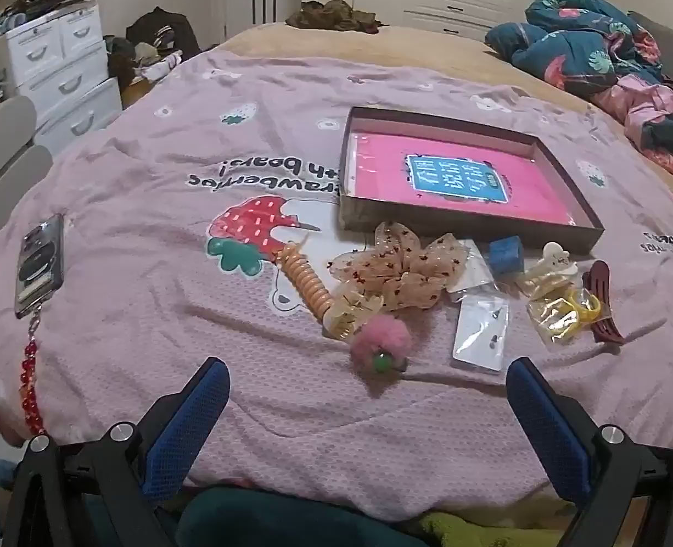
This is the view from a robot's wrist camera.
real distance the point at (450, 408) to the point at (262, 309) ... 15 cm
farther target (the point at (186, 412), the point at (478, 501)) ... the point at (478, 501)
sensor-to-point at (450, 408) distance ... 21 cm
which nearer the point at (216, 498) vs the point at (262, 309) ... the point at (216, 498)
the point at (347, 273) depth (from camera) ... 25 cm
the point at (632, 268) distance to camera ... 30 cm
point-to-point distance the point at (632, 268)–the point at (216, 498) ... 47 cm
